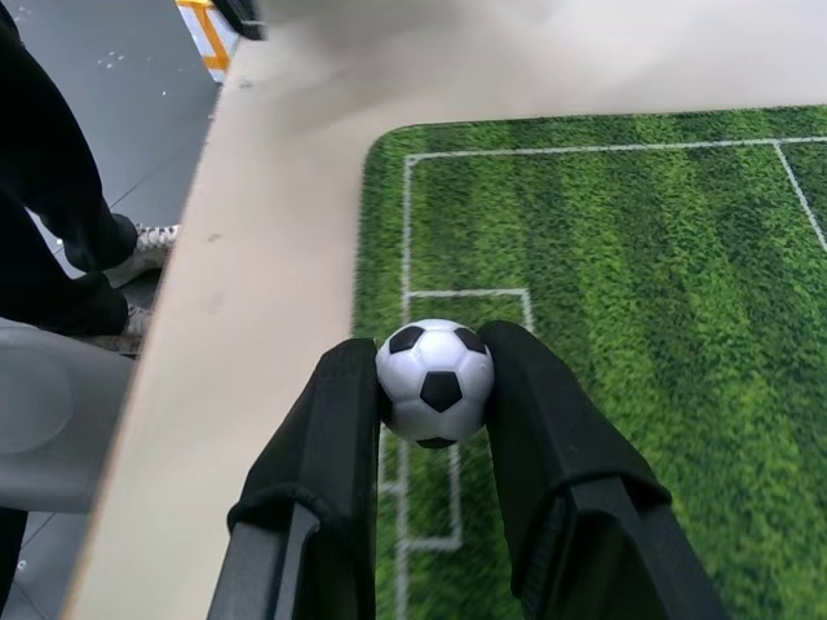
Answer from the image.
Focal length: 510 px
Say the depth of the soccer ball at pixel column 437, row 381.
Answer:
It's roughly 8.2 centimeters from the lens.
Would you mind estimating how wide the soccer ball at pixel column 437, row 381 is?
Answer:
Probably around 1.8 centimeters.
